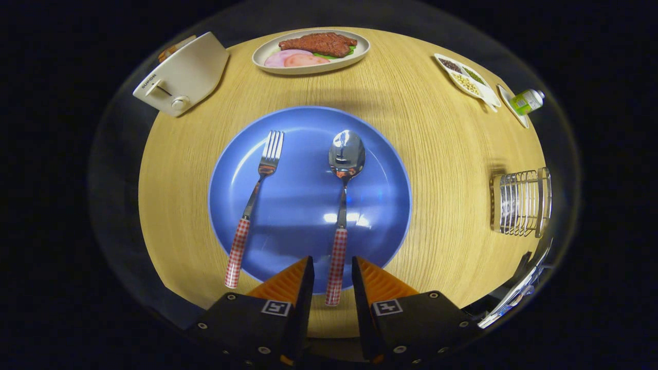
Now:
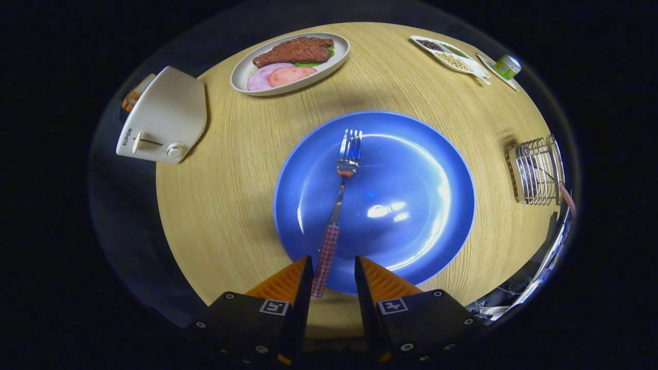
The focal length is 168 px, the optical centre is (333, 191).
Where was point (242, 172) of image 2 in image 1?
[229, 136]
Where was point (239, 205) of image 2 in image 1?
[214, 166]
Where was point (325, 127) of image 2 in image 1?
[319, 112]
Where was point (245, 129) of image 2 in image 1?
[248, 98]
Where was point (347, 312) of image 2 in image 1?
hidden
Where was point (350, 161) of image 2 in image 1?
moved
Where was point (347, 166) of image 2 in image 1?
moved
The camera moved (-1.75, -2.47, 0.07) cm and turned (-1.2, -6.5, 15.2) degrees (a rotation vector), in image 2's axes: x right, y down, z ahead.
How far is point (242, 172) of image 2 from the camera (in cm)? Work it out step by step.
Same point in image 1: (229, 136)
Lens distortion: too large to triangulate
Estimated depth ≈ 19.7 cm
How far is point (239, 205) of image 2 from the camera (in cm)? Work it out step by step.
Same point in image 1: (214, 166)
Lens distortion: too large to triangulate
Estimated depth ≈ 19.8 cm
